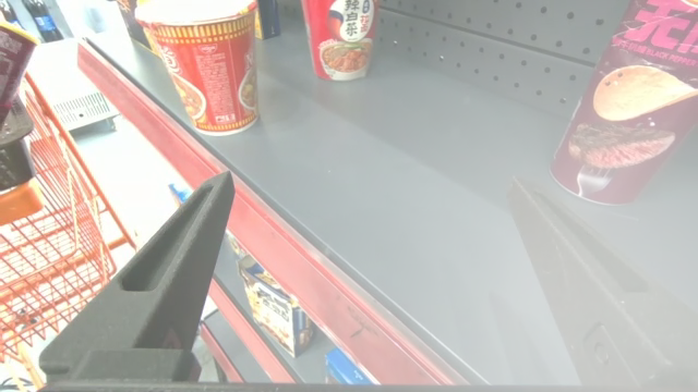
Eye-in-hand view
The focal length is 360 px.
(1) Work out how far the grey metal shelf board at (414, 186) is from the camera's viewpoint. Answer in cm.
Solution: Around 31.4 cm.
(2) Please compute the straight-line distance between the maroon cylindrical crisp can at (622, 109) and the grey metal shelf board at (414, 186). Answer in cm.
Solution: Around 16.0 cm.
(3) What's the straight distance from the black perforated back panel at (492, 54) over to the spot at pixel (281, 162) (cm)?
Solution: Around 29.2 cm.
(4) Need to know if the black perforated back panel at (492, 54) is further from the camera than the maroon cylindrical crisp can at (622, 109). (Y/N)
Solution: Y.
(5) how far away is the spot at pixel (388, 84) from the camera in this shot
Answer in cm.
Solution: Around 45.1 cm.
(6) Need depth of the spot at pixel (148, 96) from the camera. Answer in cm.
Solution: Around 44.0 cm.
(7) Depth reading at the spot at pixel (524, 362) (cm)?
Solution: Around 20.8 cm.
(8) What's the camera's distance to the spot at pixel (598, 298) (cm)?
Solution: Around 8.1 cm.
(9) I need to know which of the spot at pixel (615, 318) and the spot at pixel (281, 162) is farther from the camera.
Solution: The spot at pixel (281, 162).
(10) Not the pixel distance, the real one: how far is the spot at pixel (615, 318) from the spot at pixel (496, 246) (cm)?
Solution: Around 20.1 cm.
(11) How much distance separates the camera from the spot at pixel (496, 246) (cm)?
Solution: Around 26.9 cm.
